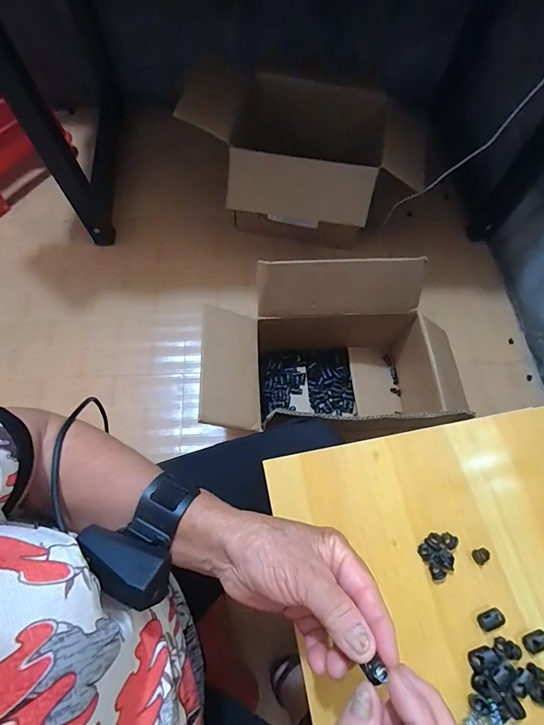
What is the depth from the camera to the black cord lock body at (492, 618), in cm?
32.9
